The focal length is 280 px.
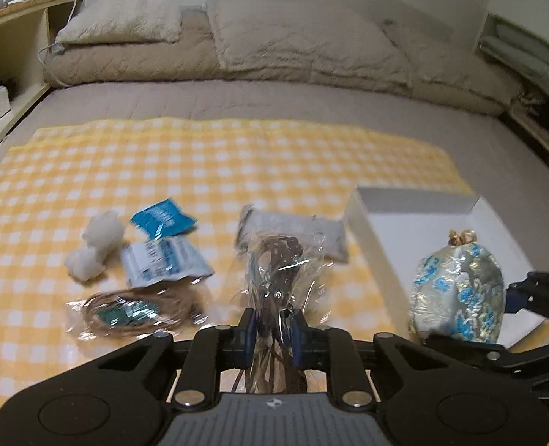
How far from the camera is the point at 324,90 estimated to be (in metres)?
0.778

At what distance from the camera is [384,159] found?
54.2cm

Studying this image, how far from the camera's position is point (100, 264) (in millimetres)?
253

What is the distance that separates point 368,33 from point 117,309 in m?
1.122

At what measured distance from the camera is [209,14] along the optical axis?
2.421ft

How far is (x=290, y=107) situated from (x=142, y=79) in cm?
41.3

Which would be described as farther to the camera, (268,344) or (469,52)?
(469,52)

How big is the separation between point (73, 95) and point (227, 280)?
0.679 meters

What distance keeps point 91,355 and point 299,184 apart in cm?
36.6

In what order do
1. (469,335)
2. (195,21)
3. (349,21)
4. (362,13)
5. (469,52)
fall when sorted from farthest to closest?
(469,52) > (362,13) > (349,21) > (195,21) > (469,335)

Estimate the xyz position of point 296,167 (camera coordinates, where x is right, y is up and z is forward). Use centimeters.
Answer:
(3.7, 9.3, 47.0)

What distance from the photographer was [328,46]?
30.72 inches

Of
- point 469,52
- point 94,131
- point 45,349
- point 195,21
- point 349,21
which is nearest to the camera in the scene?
point 45,349

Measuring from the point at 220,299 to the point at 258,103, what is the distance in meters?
0.504

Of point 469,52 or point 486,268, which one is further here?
point 469,52

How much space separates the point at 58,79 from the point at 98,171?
512 mm

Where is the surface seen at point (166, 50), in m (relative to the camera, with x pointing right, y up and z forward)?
(-0.299, 0.496, 0.650)

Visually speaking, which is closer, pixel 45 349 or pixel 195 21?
pixel 45 349

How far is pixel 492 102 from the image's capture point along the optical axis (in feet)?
3.271

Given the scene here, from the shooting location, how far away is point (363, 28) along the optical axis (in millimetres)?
851

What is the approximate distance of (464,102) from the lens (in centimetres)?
97.3

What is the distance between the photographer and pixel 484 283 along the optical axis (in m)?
0.134

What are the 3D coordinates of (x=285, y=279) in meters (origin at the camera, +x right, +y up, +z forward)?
(0.006, -0.032, 0.157)
